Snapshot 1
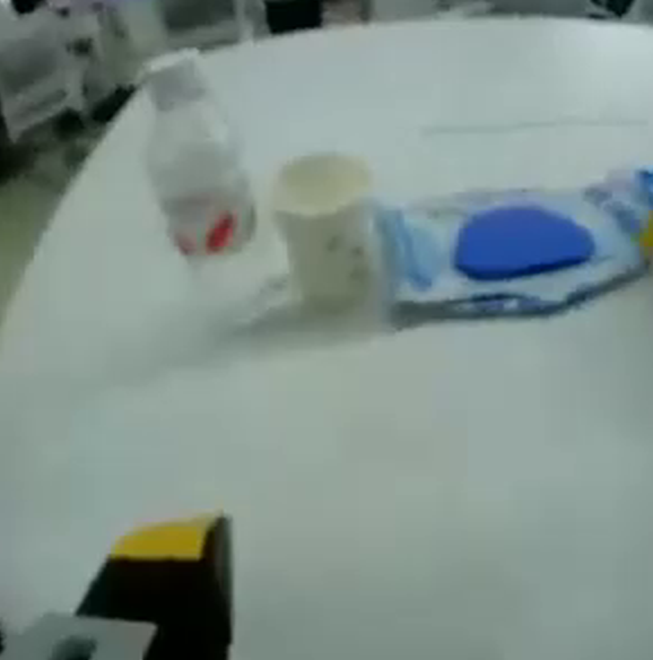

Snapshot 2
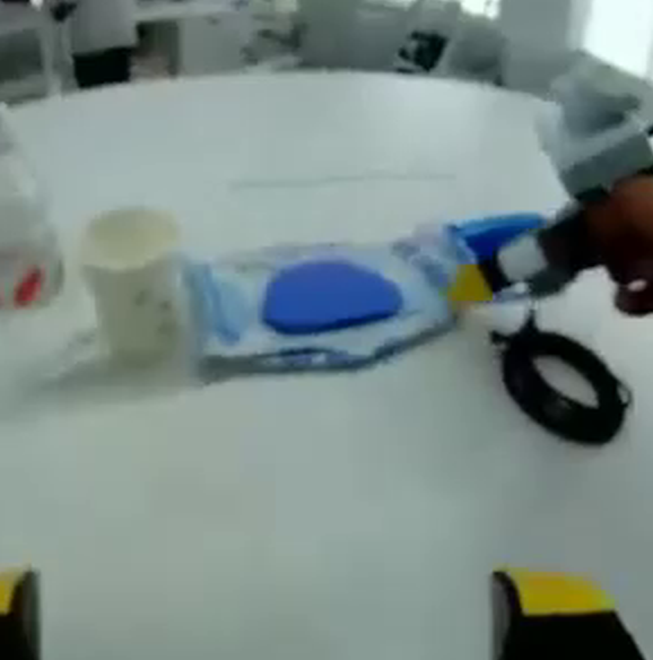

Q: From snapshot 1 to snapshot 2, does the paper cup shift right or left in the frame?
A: Left
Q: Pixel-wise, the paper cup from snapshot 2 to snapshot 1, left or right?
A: Right
